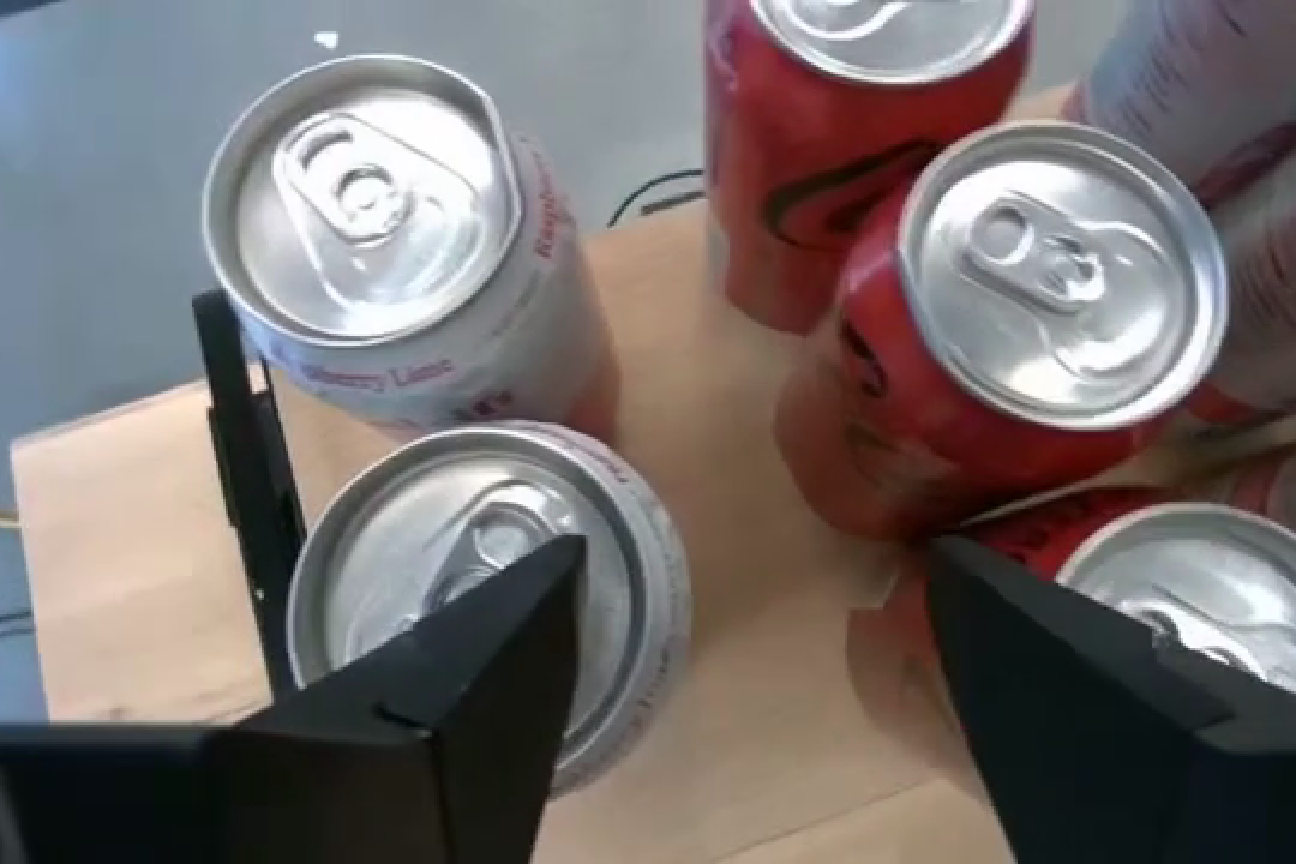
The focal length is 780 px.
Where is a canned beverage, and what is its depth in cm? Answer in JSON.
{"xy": [390, 229], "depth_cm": 12.9}
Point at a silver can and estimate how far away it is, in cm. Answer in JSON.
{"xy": [1201, 567], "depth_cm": 11.8}
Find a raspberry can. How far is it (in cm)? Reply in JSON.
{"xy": [1222, 80], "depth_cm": 16.9}
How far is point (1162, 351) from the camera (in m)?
0.123
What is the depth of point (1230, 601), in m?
0.117
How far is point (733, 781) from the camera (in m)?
0.224
